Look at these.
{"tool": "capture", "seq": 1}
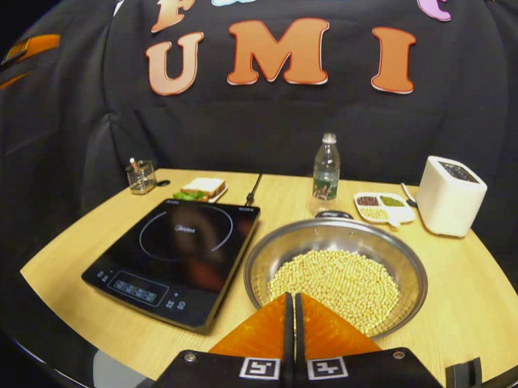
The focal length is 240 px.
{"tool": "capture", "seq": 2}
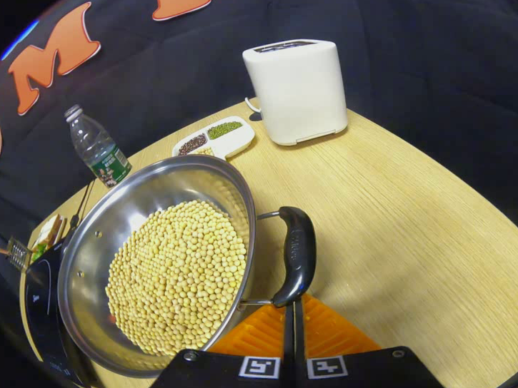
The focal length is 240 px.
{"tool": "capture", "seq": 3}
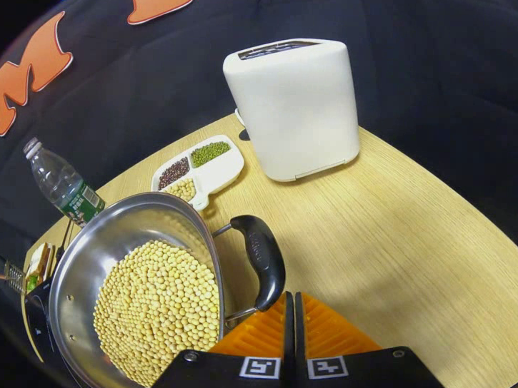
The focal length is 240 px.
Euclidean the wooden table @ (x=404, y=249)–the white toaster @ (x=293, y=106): 16.8 cm.
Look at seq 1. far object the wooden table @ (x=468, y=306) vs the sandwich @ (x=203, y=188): The sandwich.
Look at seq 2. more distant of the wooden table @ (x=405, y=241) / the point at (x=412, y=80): The point at (x=412, y=80).
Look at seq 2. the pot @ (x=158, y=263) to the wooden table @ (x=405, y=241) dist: 25.0 cm.
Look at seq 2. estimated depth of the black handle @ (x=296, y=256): 12.3 cm.
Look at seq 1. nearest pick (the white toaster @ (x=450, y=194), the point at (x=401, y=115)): The white toaster @ (x=450, y=194).
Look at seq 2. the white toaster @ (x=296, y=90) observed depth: 25.0 cm.
